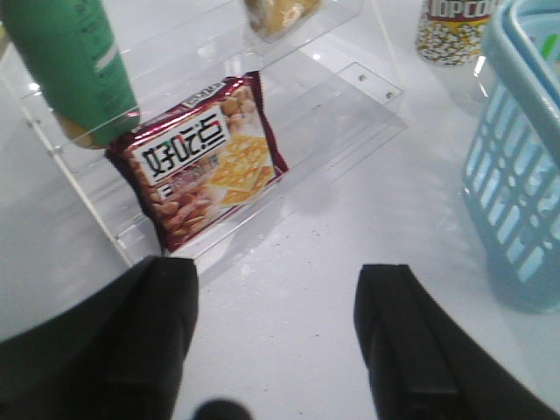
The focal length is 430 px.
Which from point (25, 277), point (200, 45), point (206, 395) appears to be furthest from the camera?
point (200, 45)

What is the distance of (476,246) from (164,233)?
29.1 centimetres

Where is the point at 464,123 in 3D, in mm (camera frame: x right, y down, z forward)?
(214, -78, 504)

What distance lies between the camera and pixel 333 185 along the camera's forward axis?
45.8 centimetres

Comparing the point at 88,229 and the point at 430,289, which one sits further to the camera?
the point at 88,229

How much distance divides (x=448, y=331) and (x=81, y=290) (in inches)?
15.08

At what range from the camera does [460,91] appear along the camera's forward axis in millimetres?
537

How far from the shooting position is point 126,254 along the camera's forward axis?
16.25 inches

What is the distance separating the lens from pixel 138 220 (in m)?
0.44

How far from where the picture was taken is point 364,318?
104mm

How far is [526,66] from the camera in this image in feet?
0.91

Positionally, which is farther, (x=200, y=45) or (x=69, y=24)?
(x=200, y=45)

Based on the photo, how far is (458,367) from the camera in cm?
7.6

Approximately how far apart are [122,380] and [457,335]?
0.205 feet

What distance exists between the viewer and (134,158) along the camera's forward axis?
0.33 meters

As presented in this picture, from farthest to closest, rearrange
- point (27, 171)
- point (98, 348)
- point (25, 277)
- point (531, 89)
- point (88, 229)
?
point (27, 171), point (88, 229), point (25, 277), point (531, 89), point (98, 348)

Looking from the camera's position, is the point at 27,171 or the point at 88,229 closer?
the point at 88,229

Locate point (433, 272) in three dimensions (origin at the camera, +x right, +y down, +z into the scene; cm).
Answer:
(14.0, 7.5, 39.5)

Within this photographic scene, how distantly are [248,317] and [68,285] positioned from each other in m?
0.17

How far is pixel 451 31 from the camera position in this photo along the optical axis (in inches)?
20.55

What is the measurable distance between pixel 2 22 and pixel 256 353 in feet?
1.02

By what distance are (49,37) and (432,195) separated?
36.4 centimetres

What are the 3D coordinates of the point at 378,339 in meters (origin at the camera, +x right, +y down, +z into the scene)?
(0.021, 0.032, 0.091)
